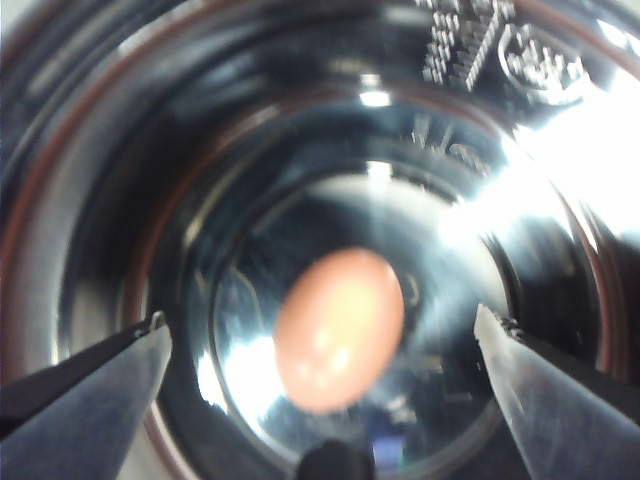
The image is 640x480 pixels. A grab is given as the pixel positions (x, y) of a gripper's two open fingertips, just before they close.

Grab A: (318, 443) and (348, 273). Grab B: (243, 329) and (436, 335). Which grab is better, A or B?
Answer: B

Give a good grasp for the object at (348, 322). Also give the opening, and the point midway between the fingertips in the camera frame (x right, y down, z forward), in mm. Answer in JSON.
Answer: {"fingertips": [[281, 424], [392, 240]], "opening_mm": 80, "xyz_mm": [4, 34, 171]}

